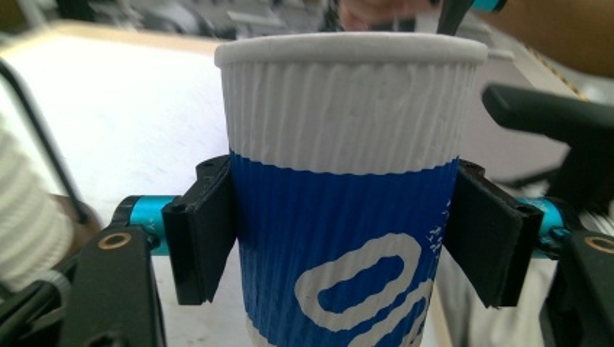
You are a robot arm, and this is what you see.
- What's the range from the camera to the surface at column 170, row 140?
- It's 32 cm away.
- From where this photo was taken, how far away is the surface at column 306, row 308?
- Estimated at 7 cm.
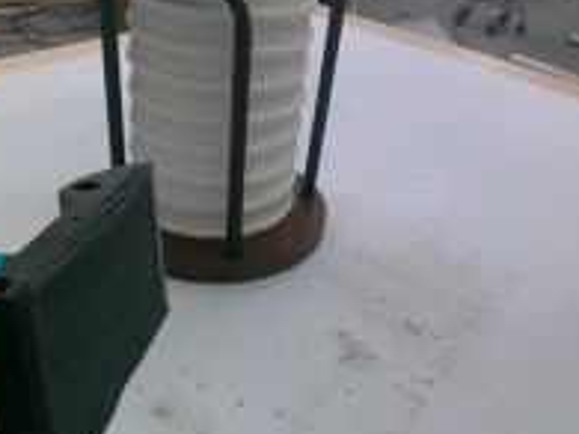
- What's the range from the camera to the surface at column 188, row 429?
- It's 22 cm away.
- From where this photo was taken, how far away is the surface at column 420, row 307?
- Estimated at 28 cm.
